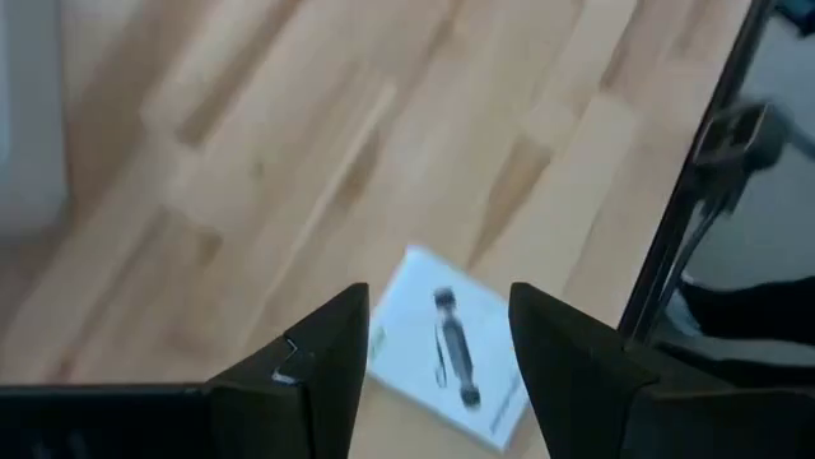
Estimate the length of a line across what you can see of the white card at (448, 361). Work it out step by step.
Real size: about 8.9 cm
Edge pixels: (424, 404), (490, 290)
Size in pixels = sqrt((490 - 424)^2 + (404 - 290)^2) = 132 px
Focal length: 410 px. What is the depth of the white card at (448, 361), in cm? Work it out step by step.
Distance from the camera = focal length * real size / size in pixels = 410 * 8.9 / 132 = 27.6 cm
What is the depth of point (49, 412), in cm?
3.5
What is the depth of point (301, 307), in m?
0.27
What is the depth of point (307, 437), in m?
0.06
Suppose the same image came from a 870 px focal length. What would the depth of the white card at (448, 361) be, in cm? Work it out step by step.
Distance from the camera = focal length * real size / size in pixels = 870 * 8.9 / 132 = 58.7 cm
